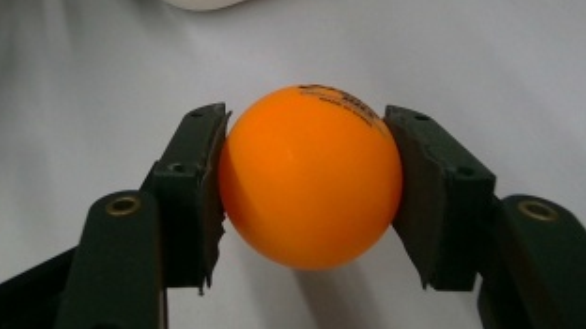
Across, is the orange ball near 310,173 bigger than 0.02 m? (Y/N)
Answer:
Y
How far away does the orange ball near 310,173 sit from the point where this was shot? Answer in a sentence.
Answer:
The image puts the orange ball near 310,173 at a depth of 0.064 m.
